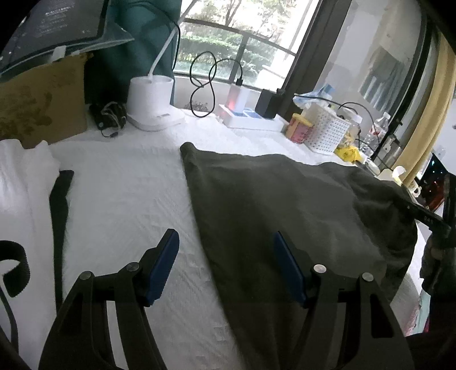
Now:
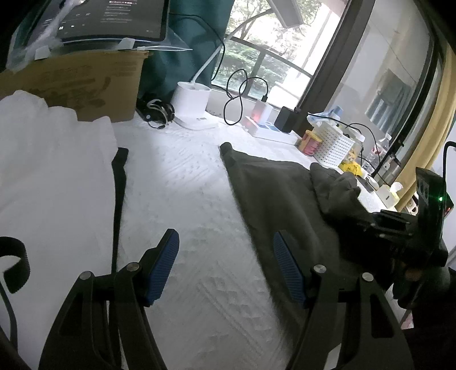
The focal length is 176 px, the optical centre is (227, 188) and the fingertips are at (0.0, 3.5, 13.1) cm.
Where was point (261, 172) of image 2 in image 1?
[232, 176]
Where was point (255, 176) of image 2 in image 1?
[224, 183]
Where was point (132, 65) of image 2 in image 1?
[71, 73]
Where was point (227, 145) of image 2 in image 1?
[187, 146]
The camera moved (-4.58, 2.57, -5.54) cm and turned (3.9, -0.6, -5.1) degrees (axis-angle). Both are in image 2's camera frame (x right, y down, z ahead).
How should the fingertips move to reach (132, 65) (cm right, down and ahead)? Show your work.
In image 1: (71, 73)
Lens distortion: too large to triangulate
Depth: about 18.6 cm
Right of the camera: about -14.1 cm
Down from the camera: about -18.4 cm
Offset = (right, down, depth) - fingertips = (-14.1, -18.4, 18.6) - (0.0, 3.5, 13.1) = (-14.1, -21.9, 5.5) cm
Between the fingers? no
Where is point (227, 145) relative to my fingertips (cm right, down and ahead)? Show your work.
In image 1: (187, 146)
Lens distortion: small
Without the rotation = (187, 146) rotated by (-3.9, 0.6, 5.1) degrees = (193, 155)
Shift in x = 193 - 227 = -34 px
Pixels from centre = 193 - 227 = -34 px
Depth = (focal length * move right - pixels from centre * move ahead) / shift = (176 * (-4.58) - (-34) * (-5.54)) / (-34) = (-806.08 - 188.36) / (-34) = -994.44 / (-34) = 29.2 cm
Right of the camera: about 0.1 cm
Down from the camera: about -7.3 cm
Offset = (right, down, depth) - fingertips = (0.1, -7.3, 29.2) - (0.0, 3.5, 13.1) = (0.1, -10.8, 16.1) cm
Between the fingers? no
